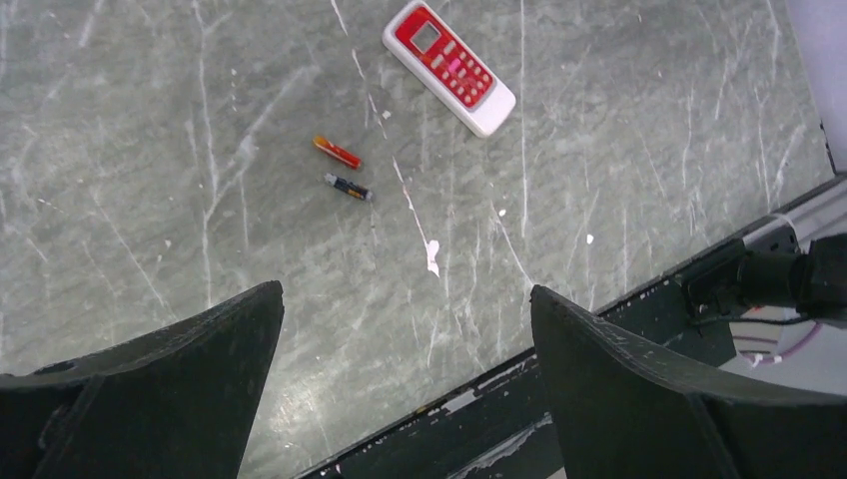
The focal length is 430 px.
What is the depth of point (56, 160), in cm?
30.3
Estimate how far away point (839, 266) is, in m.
0.400
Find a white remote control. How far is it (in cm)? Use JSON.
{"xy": [419, 37], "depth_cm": 37.9}
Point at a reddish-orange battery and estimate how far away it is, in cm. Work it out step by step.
Location: (337, 152)
Edge pixels: (314, 138), (359, 165)
Size in the image = √((359 − 314)² + (165 − 138)²) = 52 px
Real size ≈ 4.2 cm
Depth = focal length × real size ÷ size in the image = 430 × 4.2 ÷ 52 = 34.7 cm
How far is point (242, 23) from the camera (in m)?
0.347
